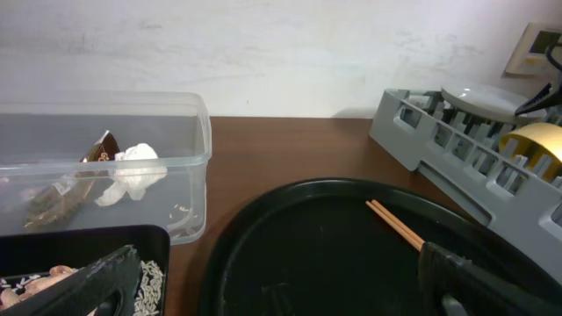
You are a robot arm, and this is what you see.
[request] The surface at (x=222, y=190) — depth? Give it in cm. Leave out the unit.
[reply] 40.9
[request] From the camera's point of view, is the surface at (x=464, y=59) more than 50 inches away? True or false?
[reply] False.
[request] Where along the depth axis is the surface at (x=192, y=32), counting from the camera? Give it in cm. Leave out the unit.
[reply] 53.6
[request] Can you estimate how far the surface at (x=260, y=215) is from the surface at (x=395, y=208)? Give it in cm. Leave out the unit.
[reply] 19.9
